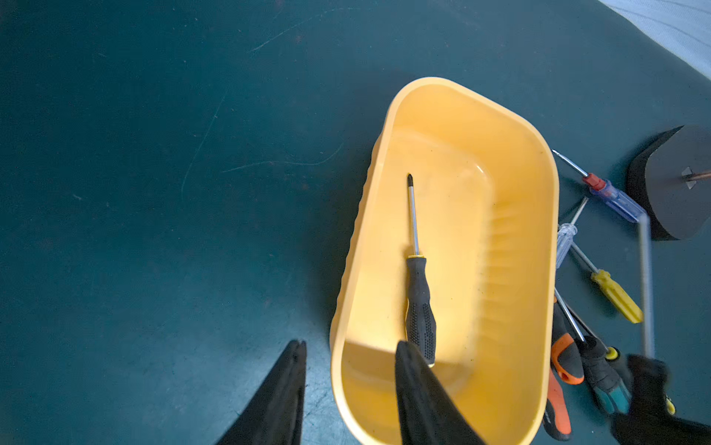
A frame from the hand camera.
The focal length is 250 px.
To blur out the blue-and-red screwdriver @ x=615, y=201 for privacy, which half of the image should I blur, left or right?
Right
Suppose the blue-and-red screwdriver @ x=615, y=201 is slid to the left in the camera's view while the gripper stays still. Relative to the gripper, is the blue-and-red screwdriver @ x=615, y=201 moving away from it or toward it?
Toward it
